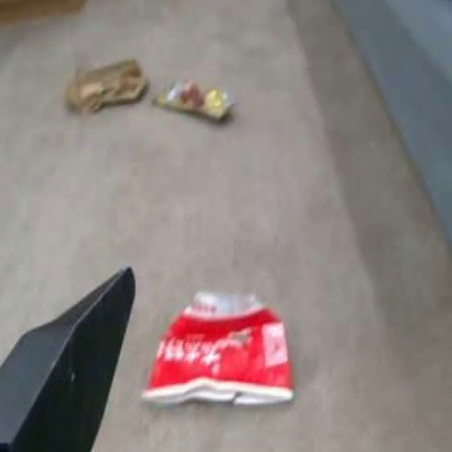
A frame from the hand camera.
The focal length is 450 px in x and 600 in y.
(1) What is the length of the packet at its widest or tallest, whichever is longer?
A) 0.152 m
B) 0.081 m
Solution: A) 0.152 m
